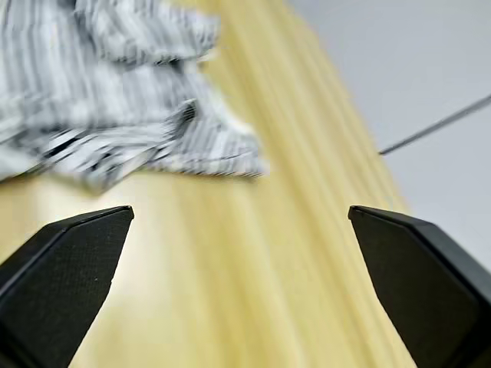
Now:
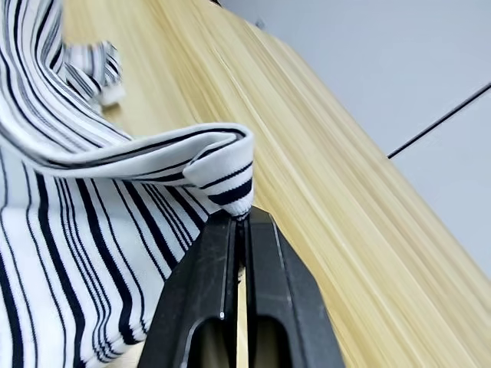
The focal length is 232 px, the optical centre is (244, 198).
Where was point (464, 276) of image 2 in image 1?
hidden
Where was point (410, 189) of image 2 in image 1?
[390, 184]
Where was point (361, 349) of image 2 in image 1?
[327, 272]
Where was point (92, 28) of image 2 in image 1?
out of view
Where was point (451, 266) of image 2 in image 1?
hidden
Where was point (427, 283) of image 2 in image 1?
hidden
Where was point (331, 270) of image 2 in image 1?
[314, 217]
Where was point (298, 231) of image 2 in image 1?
[295, 184]
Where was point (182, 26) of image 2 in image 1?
out of view
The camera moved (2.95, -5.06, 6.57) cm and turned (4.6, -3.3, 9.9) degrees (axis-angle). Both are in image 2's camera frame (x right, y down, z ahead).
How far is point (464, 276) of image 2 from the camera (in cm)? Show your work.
In image 1: hidden, so can't triangulate
Estimated depth ≈ 53.2 cm
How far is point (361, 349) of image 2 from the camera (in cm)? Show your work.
In image 1: (327, 272)
Lens distortion: small
With the camera's turn undone = (327, 272) rotated by (-4.6, 3.3, -9.9) degrees = (359, 278)
Parallax in y = 278 - 349 = -71 px
Pixels from centre = 278 - 198 = 80 px
Depth = (focal length * move down - pixels from centre * move ahead) / parallax = (232 * (-5.06) - 80 * 6.57) / (-71) = (-1173.92 - 525.6) / (-71) = -1699.52 / (-71) = 23.9 cm
